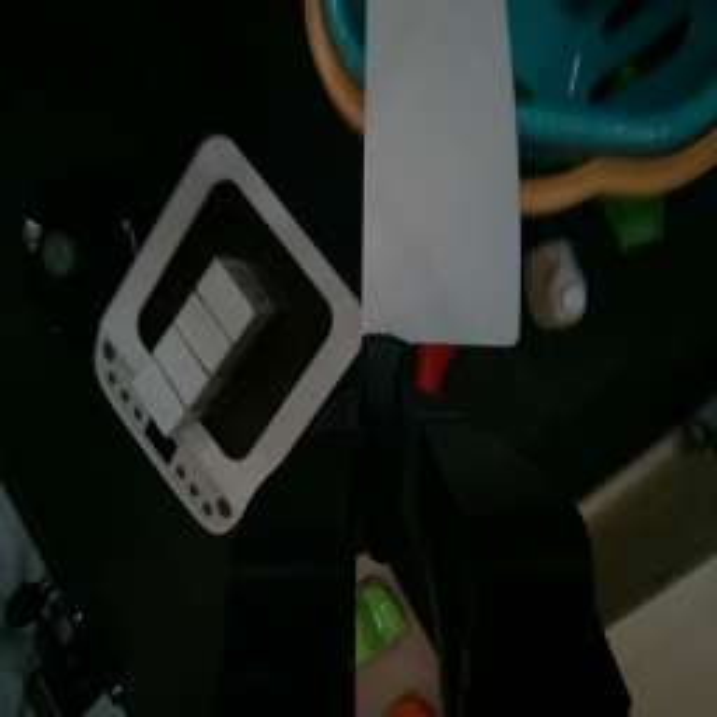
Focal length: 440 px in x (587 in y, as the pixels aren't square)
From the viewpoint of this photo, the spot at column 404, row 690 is 0.314 metres away.
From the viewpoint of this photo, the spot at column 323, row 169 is 0.292 metres away.
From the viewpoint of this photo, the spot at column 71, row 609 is 0.350 metres away.
